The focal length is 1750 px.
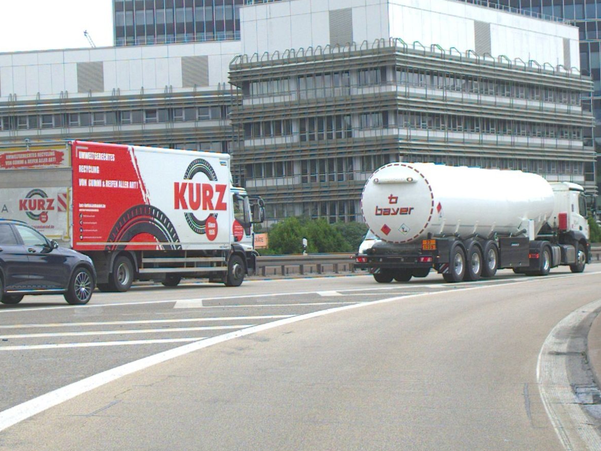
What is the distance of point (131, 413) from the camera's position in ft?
45.9

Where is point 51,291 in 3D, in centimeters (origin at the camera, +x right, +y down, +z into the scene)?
(-461, 122, 3222)

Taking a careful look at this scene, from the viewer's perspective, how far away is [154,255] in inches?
1740

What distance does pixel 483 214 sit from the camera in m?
50.7

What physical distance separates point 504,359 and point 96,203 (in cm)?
2173

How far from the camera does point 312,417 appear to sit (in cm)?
1396

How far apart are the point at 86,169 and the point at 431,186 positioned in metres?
11.4

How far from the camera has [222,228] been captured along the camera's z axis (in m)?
45.5

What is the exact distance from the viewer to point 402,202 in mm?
48112

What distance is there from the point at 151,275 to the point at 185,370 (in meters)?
25.1

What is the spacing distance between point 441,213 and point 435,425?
34825 mm

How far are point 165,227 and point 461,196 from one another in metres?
10.0

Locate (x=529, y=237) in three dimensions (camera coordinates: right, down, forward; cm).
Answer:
(706, 36, 5429)

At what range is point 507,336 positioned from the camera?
23984 mm

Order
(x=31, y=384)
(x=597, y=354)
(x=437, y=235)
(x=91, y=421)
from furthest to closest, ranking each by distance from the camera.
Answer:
(x=437, y=235) > (x=597, y=354) > (x=31, y=384) > (x=91, y=421)

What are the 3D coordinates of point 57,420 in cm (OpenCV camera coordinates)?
(-188, 149, 1345)

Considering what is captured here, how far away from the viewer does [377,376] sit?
57.9 feet

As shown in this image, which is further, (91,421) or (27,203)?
(27,203)

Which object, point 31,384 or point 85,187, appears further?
point 85,187

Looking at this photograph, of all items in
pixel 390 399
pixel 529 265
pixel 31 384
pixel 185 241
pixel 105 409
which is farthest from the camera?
pixel 529 265

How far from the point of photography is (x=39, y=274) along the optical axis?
3180 centimetres

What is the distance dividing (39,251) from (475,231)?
69.7 ft
